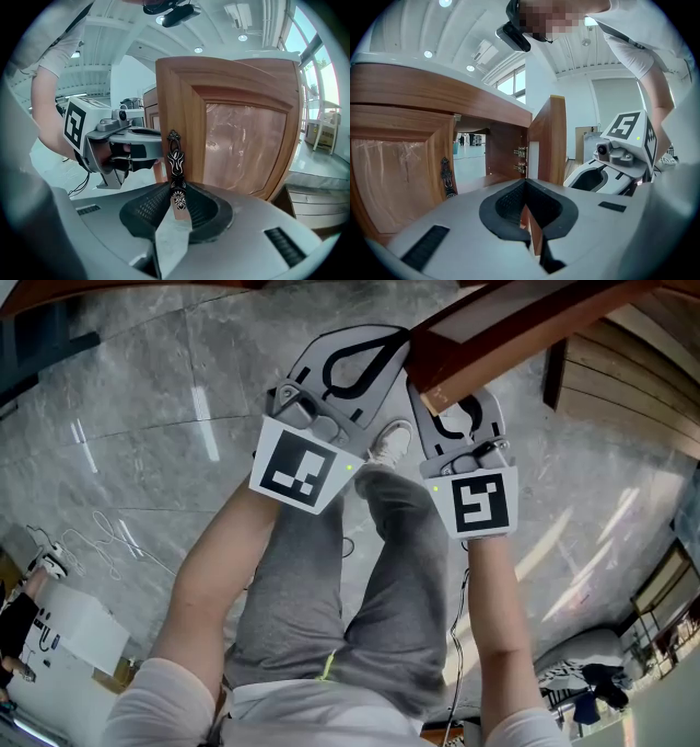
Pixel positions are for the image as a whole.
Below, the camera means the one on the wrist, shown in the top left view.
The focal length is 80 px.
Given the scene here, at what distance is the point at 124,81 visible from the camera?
256.5cm

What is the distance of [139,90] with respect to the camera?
136.57 inches

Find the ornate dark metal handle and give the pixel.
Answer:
(174,161)

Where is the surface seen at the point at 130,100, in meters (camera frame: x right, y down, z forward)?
(-1.418, -1.264, 2.250)

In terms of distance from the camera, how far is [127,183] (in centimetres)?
85.9

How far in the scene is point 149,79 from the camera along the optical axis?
380.8cm

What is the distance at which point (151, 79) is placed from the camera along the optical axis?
3.919 m

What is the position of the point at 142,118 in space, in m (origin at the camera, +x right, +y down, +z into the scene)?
(-0.544, -0.369, 1.231)

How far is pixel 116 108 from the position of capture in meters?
2.396

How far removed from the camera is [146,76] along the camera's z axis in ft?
11.859

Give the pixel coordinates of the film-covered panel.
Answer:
[246,147]

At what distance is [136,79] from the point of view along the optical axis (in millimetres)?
3211
